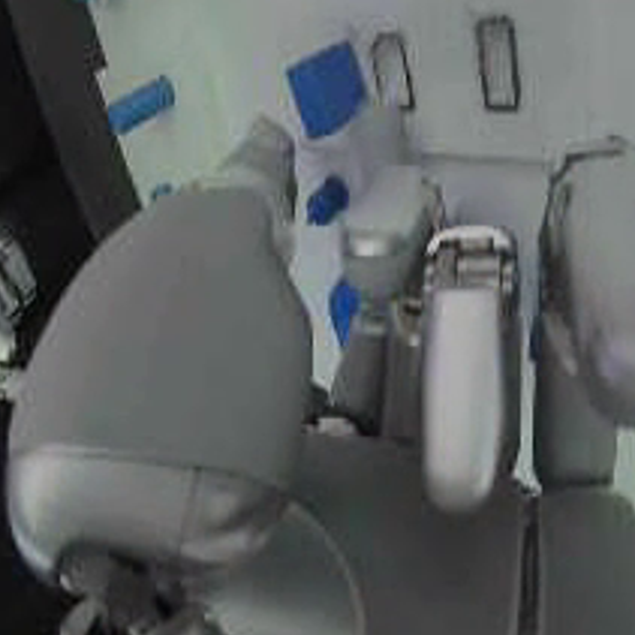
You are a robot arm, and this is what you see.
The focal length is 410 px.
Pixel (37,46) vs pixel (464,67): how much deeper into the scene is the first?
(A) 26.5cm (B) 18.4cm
A
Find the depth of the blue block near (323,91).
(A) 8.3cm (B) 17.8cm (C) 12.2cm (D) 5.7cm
C
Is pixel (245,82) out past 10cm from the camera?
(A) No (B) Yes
B
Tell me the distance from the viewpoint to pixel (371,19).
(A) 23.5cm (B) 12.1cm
B
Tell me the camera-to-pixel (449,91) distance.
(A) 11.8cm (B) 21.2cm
A
